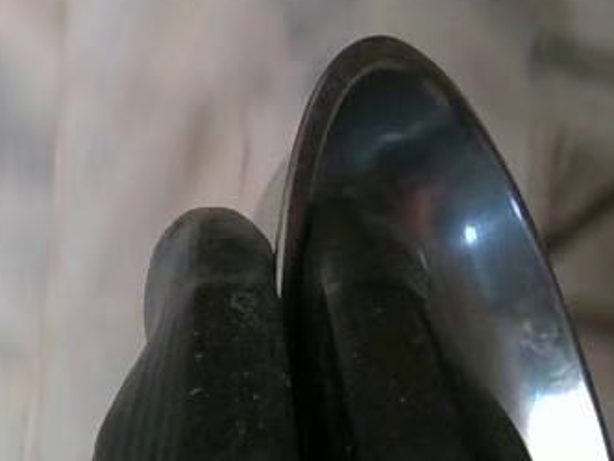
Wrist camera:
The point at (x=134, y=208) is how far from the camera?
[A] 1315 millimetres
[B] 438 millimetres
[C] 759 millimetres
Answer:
[C] 759 millimetres
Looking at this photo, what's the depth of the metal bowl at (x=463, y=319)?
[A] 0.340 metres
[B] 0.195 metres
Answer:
[B] 0.195 metres
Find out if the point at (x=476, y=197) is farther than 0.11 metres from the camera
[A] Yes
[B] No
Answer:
[A] Yes
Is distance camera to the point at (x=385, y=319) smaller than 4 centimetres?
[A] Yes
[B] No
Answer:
[B] No
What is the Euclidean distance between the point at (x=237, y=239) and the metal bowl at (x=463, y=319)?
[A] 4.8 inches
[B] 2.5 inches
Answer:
[A] 4.8 inches
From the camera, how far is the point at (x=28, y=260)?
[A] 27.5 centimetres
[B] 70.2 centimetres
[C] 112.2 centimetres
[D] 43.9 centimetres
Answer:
[B] 70.2 centimetres
